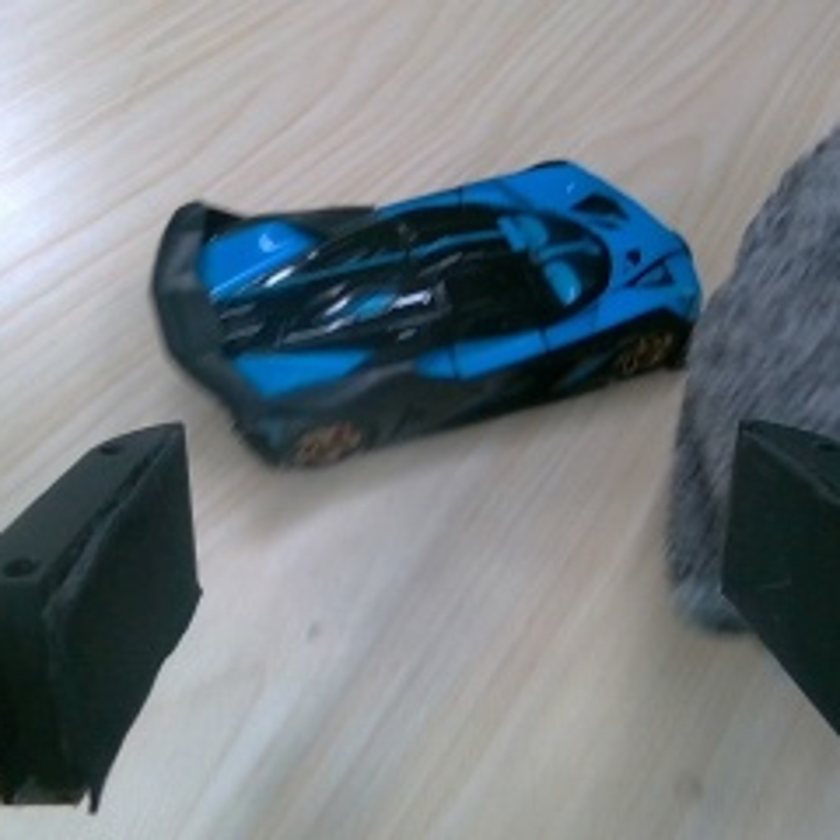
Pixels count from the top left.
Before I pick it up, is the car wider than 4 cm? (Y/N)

Y

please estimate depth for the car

The camera is 18.1 cm from the car.

